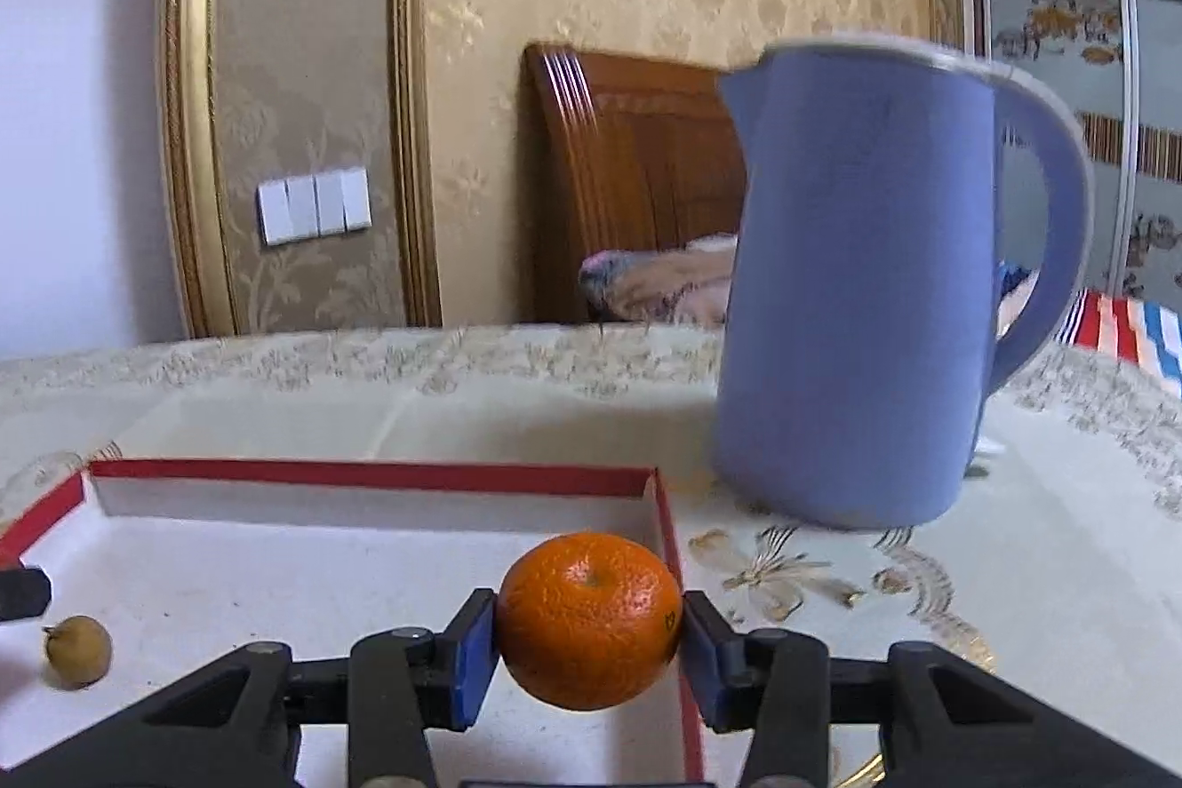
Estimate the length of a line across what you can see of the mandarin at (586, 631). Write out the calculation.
Real size ≈ 3.7 cm
Opposite edges: (579, 711), (596, 533)
Size in the image = √((596 - 579)² + (711 - 533)²) = 179 px
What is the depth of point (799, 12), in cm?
152.6
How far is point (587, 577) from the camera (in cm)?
12.9
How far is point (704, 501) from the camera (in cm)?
33.3
